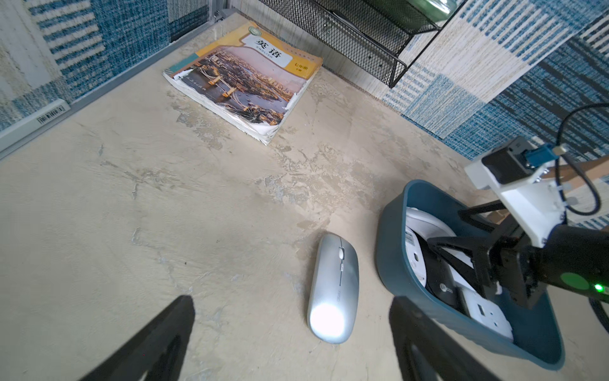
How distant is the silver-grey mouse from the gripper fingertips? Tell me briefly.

5.9 in.

